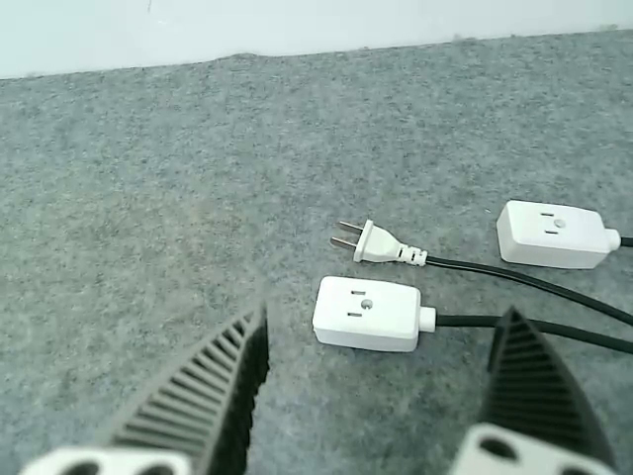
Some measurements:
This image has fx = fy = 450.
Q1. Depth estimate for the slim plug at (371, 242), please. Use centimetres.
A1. 25.1cm

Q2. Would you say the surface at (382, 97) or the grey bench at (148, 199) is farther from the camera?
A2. the surface at (382, 97)

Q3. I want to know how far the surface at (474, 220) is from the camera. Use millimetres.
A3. 270mm

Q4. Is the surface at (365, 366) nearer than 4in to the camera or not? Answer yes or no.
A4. no

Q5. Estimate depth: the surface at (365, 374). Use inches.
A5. 8.6in

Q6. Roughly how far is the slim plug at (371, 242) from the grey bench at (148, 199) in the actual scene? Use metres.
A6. 0.155m

